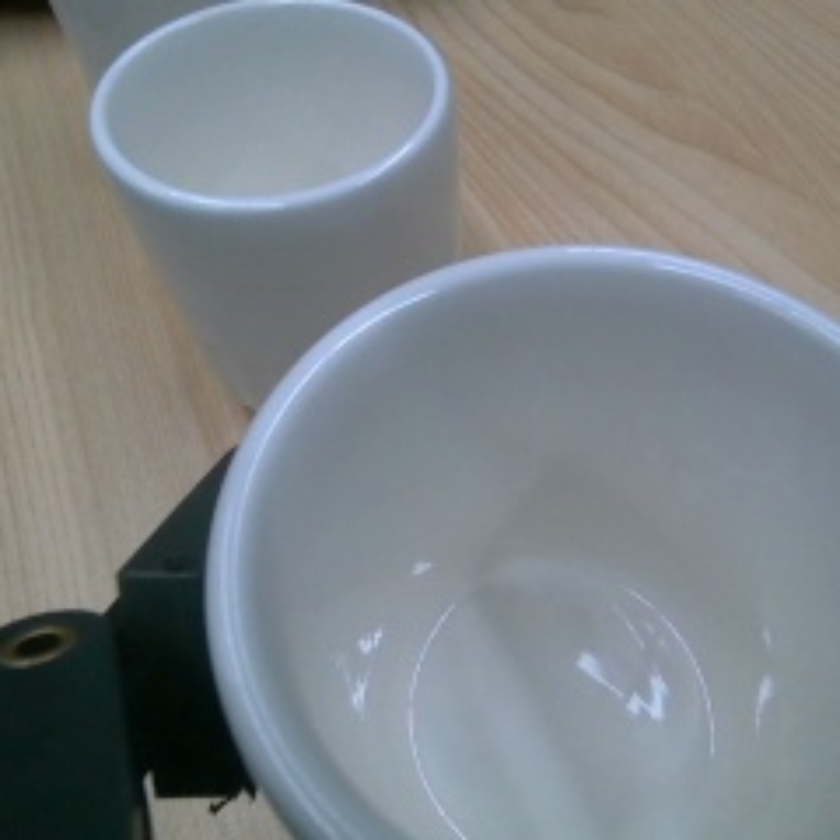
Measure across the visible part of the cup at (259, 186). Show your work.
Physical size ≈ 6.0 cm
Endpoints: (147, 252), (446, 76)
Size in the image = √((446 - 147)² + (252 - 76)²) = 347 px
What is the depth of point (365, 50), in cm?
14.7
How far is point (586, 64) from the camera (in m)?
0.255
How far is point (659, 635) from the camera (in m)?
0.095
